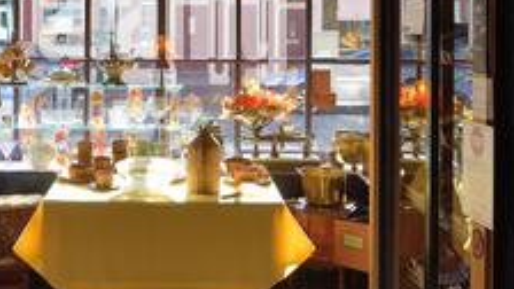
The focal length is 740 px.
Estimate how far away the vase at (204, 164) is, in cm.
312.1
